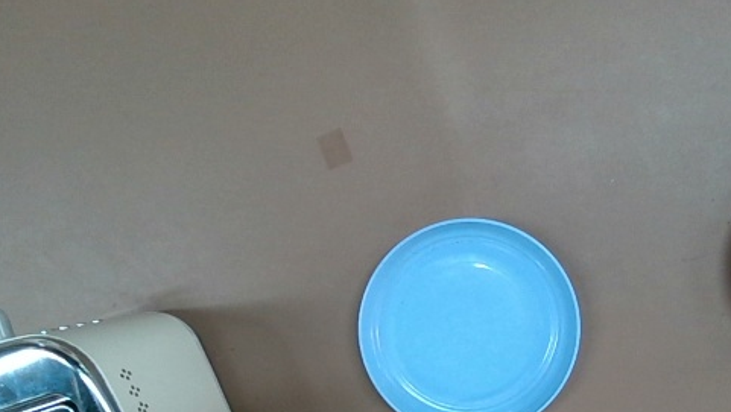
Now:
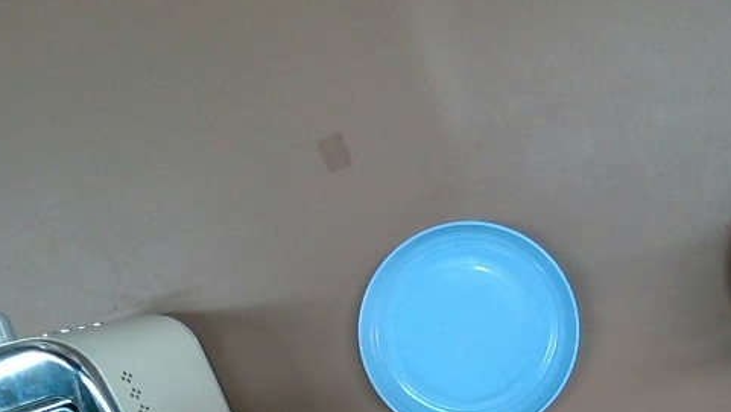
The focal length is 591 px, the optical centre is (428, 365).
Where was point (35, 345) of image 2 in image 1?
[34, 342]
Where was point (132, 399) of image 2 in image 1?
[132, 396]
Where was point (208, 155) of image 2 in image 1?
[208, 152]
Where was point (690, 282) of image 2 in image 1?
[692, 279]
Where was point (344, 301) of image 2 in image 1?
[344, 299]
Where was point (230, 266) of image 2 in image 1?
[229, 263]
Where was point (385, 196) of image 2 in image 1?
[385, 193]
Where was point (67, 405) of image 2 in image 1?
[66, 402]
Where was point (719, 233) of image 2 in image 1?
[721, 230]
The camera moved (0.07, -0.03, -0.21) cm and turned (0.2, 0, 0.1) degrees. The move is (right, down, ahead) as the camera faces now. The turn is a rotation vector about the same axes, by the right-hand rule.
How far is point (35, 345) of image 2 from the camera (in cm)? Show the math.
In image 1: (34, 342)
Lens distortion: small
Corrected for the turn = (34, 342) rotated by (-0.2, 0, -0.1) degrees = (34, 345)
Disparity in x = 34 − 35 = -1 px, too small to triangulate
Depth by eye ≈ 38.4 cm
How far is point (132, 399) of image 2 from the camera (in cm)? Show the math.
In image 1: (132, 396)
Lens distortion: small
Corrected for the turn = (132, 396) rotated by (-0.2, 0, -0.1) degrees = (132, 399)
Disparity in x = 132 − 132 = 0 px, too small to triangulate
Depth by eye ≈ 41.4 cm
